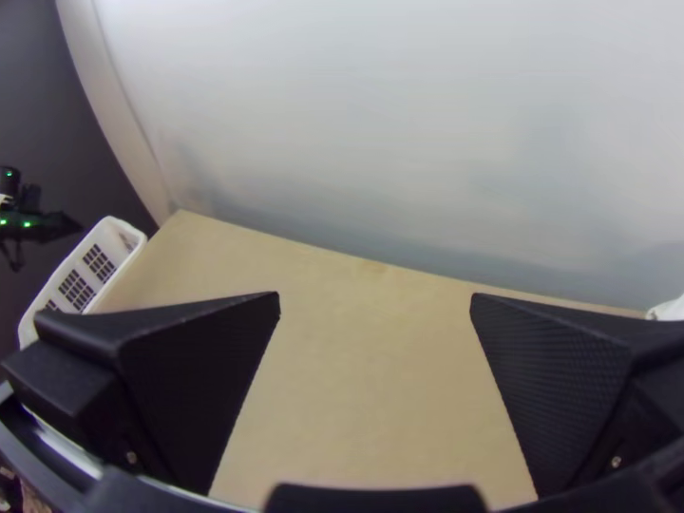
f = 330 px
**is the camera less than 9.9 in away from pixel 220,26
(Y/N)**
N

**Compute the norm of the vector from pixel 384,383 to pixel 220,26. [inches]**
25.4 in

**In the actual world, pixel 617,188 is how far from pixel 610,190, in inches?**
0.5 in

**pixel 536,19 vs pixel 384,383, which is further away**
pixel 384,383

